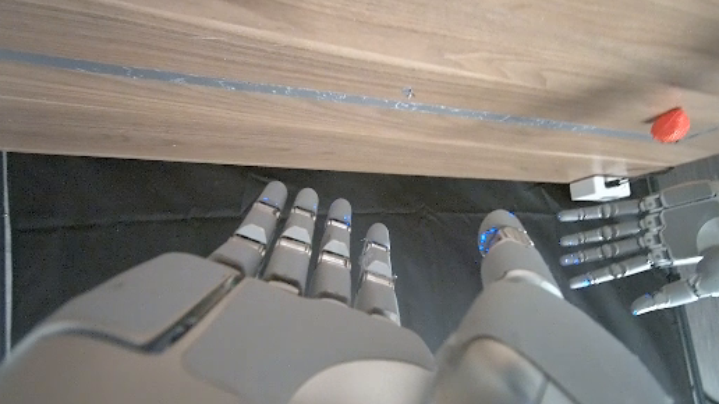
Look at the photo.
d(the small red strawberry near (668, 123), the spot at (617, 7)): 0.320 meters
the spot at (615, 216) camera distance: 0.418 meters
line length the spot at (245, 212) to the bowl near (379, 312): not visible
